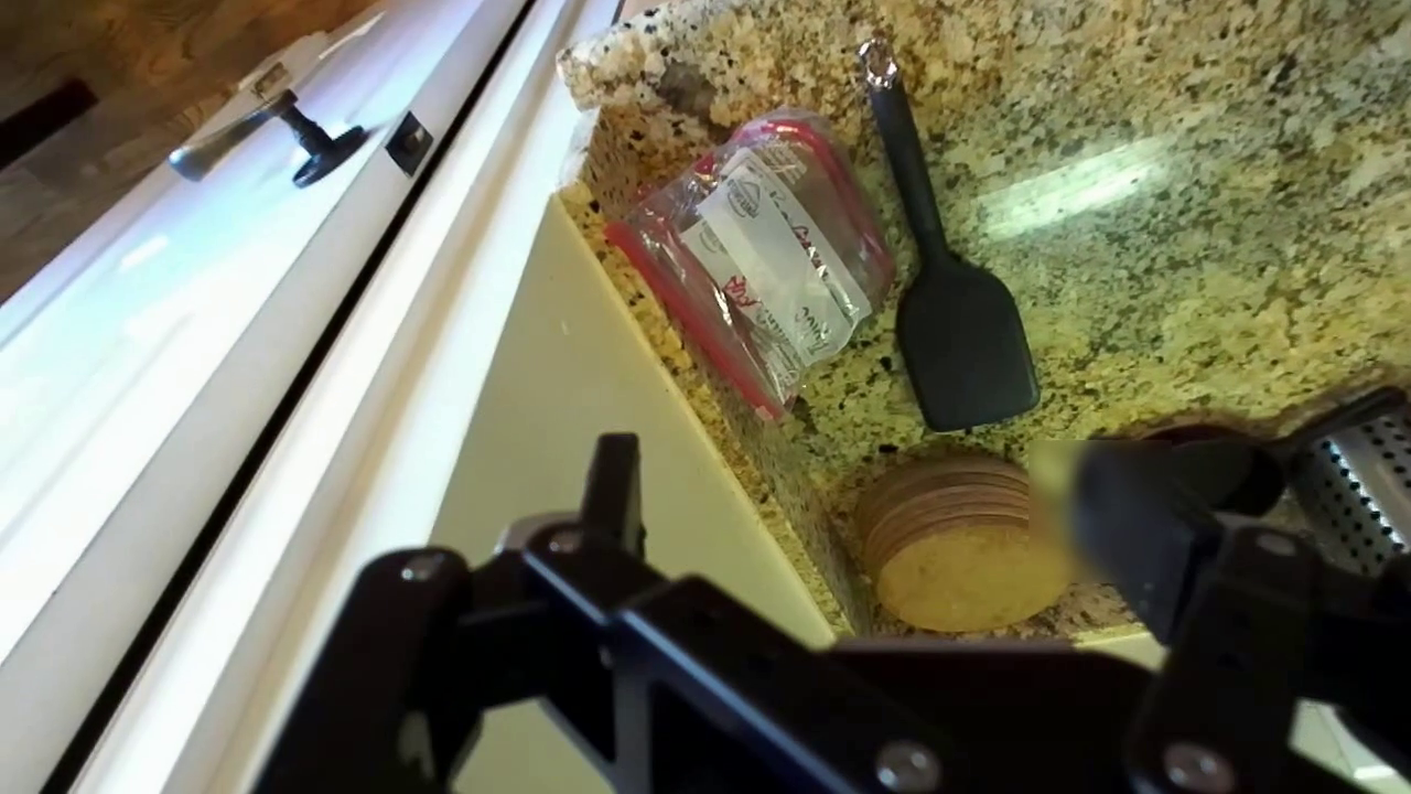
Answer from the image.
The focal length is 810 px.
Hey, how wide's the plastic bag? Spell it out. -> Fifteen centimetres.
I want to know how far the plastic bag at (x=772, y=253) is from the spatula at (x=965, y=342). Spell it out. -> Twenty-one centimetres.
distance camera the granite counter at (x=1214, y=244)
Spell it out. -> Fifty-nine centimetres.
